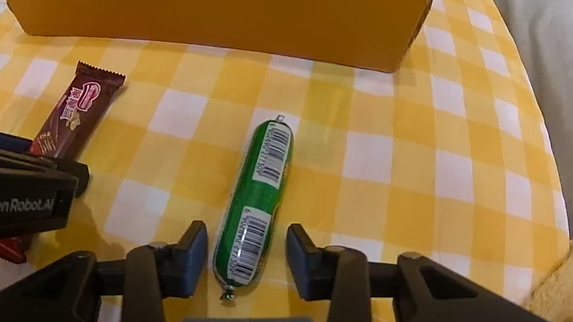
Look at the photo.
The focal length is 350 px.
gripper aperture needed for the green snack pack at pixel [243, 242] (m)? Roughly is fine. 0.02 m
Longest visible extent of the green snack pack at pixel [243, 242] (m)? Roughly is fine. 0.09 m
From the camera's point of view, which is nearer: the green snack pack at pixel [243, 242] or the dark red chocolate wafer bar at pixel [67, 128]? the green snack pack
